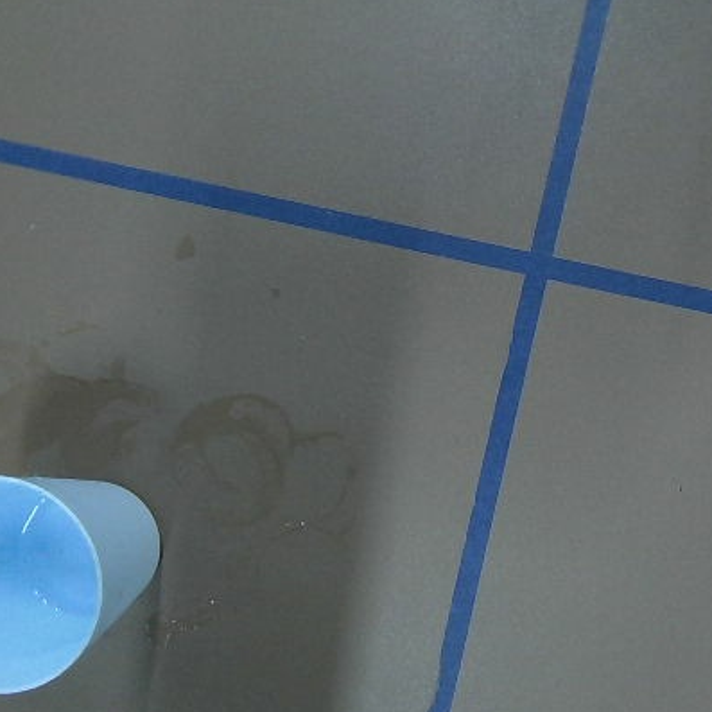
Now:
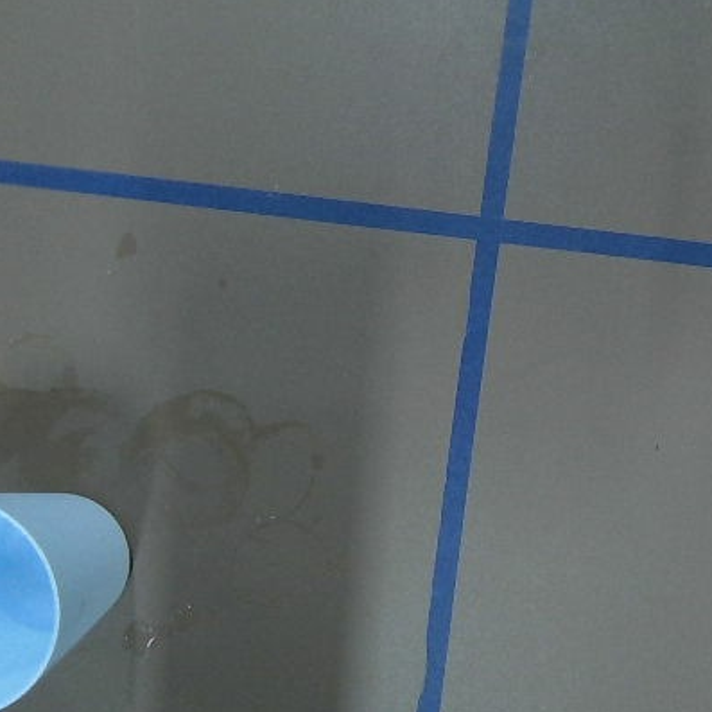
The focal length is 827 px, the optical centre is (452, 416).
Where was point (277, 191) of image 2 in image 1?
[337, 209]
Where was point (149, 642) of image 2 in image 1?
[171, 633]
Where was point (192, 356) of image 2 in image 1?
[240, 359]
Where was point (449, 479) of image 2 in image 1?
[477, 501]
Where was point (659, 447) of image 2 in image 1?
[681, 488]
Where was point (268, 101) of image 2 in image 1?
[336, 122]
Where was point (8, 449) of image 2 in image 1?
[50, 433]
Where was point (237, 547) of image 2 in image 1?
[266, 549]
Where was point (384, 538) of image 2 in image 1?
[409, 553]
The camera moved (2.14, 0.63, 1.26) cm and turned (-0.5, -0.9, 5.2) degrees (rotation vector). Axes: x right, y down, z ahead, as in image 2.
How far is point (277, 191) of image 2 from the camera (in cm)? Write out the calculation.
Same point in image 1: (337, 209)
Lens distortion: small
Corrected for the turn = (337, 209) rotated by (0.5, 0.9, -5.2) degrees = (331, 212)
Parallax in x = 331 - 277 = 54 px
Pixels from centre = 331 - 452 = -121 px
Depth = (focal length * move right - pixels from centre * move ahead) / parallax = (827 * 2.14 - (-121) * 1.26) / 54 = (1769.78 - (-152.46)) / 54 = 1922.24 / 54 = 35.6 cm
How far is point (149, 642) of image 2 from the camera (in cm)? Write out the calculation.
Same point in image 1: (171, 633)
Lens distortion: small
Corrected for the turn = (171, 633) rotated by (0.5, 0.9, -5.2) degrees = (206, 648)
Parallax in x = 206 - 149 = 57 px
Pixels from centre = 206 - 452 = -246 px
Depth = (focal length * move right - pixels from centre * move ahead) / parallax = (827 * 2.14 - (-246) * 1.26) / 57 = (1769.78 - (-309.96)) / 57 = 2079.74 / 57 = 36.5 cm
